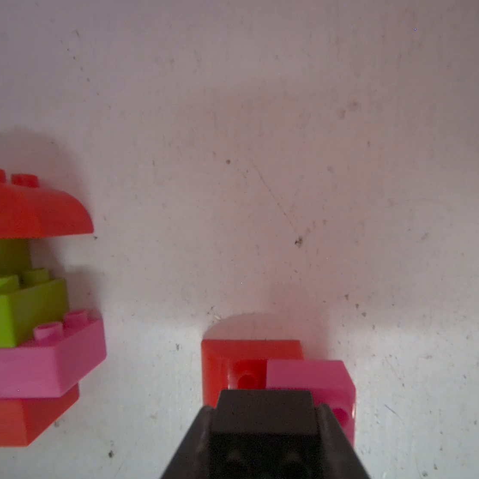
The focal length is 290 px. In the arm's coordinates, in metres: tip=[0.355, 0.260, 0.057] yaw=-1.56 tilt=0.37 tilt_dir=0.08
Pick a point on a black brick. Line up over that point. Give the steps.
Black brick: at (264, 428)
Spot straight below the gripper: (270, 421)
Gap right in the picture ≈ -0.001 m
Gap up in the picture ≈ 0.010 m (measured parallel to the ground, though from here the point appears below the landing spot)
Picture right, in the arm's axes = (cos(yaw), sin(yaw)) = (cos(-1.56), sin(-1.56)) = (0.011, -1.000)
Picture up, in the arm's axes = (-sin(yaw), cos(yaw)) = (1.000, 0.011)
Move = gap right · picture right + gap up · picture up = -0.001 · (0.011, -1.000) + 0.010 · (1.000, 0.011) = (0.010, 0.001) m
New position = tip + move = (0.355, 0.260) + (0.010, 0.001) = (0.365, 0.261) m
Length of the move = √(0.010² + 0.001²) = 0.010 m
Already lined up (within 0.02 m)? 0.010 < 0.02, so yes
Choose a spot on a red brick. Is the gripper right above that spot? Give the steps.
Red brick: at (248, 349)
Spot straight below the gripper: (270, 421)
Gap right in the picture ≈ -0.011 m
Gap up in the picture ≈ 0.008 m
Picture right, in the arm's axes = (cos(yaw), sin(yaw)) = (cos(-1.56), sin(-1.56)) = (0.011, -1.000)
Picture up, in the arm's axes = (-sin(yaw), cos(yaw)) = (1.000, 0.011)
Move = gap right · picture right + gap up · picture up = -0.011 · (0.011, -1.000) + 0.008 · (1.000, 0.011) = (0.008, 0.011) m
New position = tip + move = (0.355, 0.260) + (0.008, 0.011) = (0.363, 0.271) m
Length of the move = √(0.008² + 0.011²) = 0.014 m
Lined up (within 0.02 m)? 0.014 < 0.02, so yes
